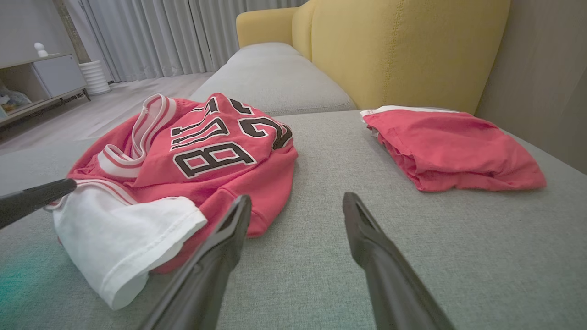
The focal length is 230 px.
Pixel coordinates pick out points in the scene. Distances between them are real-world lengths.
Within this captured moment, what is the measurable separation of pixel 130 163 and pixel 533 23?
0.82 meters

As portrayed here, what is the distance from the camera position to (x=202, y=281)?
6.7 cm

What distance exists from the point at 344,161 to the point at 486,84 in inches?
23.90

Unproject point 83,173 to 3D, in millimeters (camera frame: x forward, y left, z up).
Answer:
(210, 201, 10)

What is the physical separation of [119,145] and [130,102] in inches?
102.43

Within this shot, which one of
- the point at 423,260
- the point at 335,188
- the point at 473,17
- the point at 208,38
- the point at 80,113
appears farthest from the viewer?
the point at 208,38

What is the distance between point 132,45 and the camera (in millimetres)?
3119

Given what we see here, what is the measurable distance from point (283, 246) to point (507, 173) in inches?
9.51

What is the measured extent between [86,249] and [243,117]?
0.18m

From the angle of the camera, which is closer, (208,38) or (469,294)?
(469,294)

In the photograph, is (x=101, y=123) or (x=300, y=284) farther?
(x=101, y=123)

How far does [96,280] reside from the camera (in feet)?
0.49

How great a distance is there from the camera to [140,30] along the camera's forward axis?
3.04 metres

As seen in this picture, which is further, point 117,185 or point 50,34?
point 50,34

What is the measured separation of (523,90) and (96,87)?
3789 millimetres

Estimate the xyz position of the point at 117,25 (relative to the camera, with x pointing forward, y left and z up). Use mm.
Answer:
(2963, 2414, 2171)

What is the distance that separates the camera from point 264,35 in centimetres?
250.2

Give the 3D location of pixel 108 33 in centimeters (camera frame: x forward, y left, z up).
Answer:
(299.3, 256.9, 209.5)

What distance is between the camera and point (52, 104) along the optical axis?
2387 millimetres

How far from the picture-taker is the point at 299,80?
782 millimetres

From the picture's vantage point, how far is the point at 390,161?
0.932 feet

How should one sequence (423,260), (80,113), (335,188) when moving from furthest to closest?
1. (80,113)
2. (335,188)
3. (423,260)

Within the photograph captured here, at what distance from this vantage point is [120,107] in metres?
2.13
